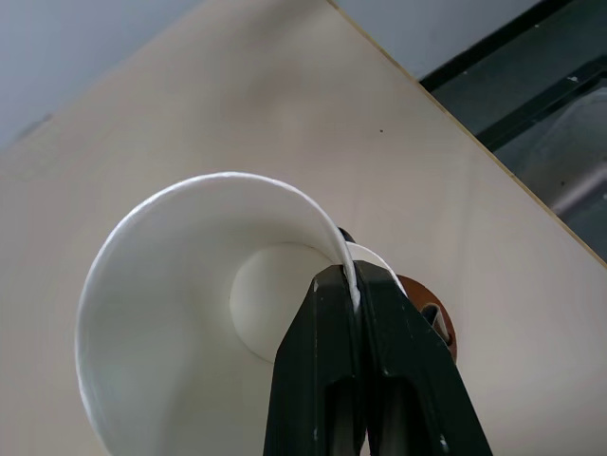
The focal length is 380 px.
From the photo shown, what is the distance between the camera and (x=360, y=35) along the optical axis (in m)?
0.388

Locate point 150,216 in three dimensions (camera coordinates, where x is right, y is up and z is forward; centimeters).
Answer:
(-3.6, 0.3, 8.9)

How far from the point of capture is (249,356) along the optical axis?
0.147m

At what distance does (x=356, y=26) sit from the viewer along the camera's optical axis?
395 mm

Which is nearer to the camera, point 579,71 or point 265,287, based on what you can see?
point 265,287

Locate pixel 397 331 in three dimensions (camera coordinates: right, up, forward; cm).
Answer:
(1.6, -1.8, 6.5)

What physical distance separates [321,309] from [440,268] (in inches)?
9.11

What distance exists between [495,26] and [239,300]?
3.721 ft

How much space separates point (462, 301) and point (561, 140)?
10.58 inches

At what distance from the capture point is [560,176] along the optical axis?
1.330ft

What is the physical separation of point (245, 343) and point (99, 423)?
73 millimetres

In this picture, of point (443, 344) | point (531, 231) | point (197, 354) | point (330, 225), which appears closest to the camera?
point (443, 344)

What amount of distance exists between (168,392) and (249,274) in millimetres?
57

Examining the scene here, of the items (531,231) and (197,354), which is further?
(531,231)

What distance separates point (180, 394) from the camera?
10.6cm

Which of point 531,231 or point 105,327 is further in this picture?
point 531,231

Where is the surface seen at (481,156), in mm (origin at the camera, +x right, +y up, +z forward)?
(143, 59, 300)

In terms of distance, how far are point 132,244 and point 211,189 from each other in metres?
0.025

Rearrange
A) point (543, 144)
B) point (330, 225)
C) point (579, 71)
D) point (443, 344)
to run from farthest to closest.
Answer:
point (579, 71) > point (543, 144) > point (330, 225) > point (443, 344)

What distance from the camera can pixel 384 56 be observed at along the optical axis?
369mm

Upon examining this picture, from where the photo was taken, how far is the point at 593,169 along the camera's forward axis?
0.372 m

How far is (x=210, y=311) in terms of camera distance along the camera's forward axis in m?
0.140

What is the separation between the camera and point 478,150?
302mm
